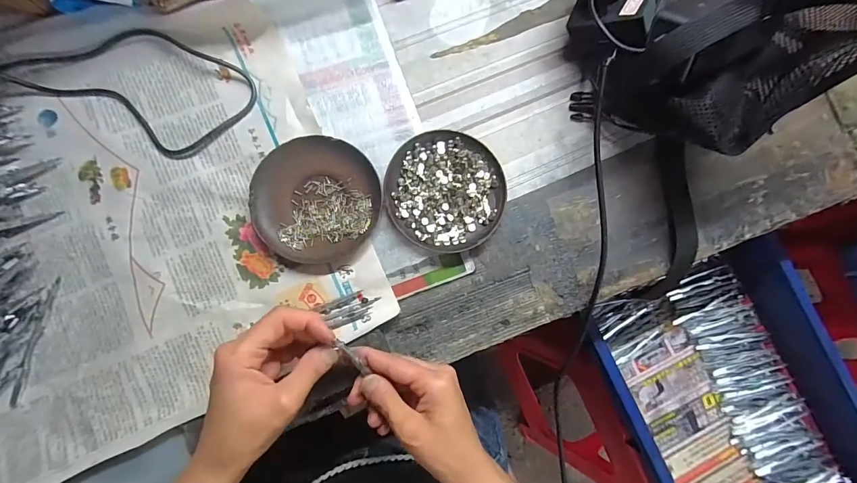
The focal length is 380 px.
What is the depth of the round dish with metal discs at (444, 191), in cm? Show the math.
Edge pixels: (383, 191), (507, 191)
Real span ~ 12.1 cm
Apparent span = 507 - 383 = 124 px
Distance = focal length * real span / apparent span = 380 * 12.1 / 124 = 37.1 cm
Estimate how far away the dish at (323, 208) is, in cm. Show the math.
Edge pixels: (249, 200), (382, 200)
Real span ~ 12.4 cm
Apparent span = 382 - 249 = 133 px
Distance = focal length * real span / apparent span = 380 * 12.4 / 133 = 35.4 cm
